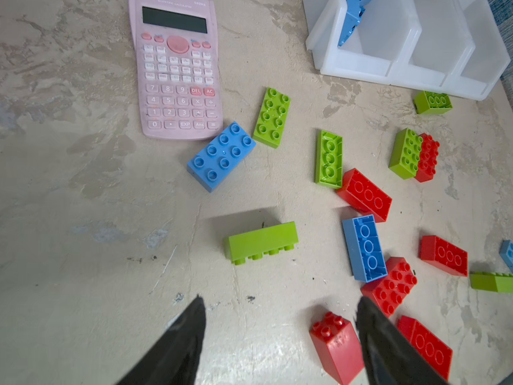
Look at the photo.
<question>If the pink calculator were packed so it is in the same image column as the red lego near [360, 192], would that mean pushing it left?</question>
<answer>No.</answer>
<question>If the image's left-right axis were kept as is, which side of the pink calculator would the red lego near [360, 192] be on: right or left?</question>
<answer>Right.</answer>
<question>Lowering the maximum range of a depth filter until one of the blue lego near [214, 162] or the blue brick near [511, 255] is dropped, which goes first?</question>
<answer>The blue brick.</answer>
<question>In a top-to-bottom list of what's in the photo, would the blue brick near [511, 255] be placed ahead of the pink calculator?</question>
<answer>No.</answer>
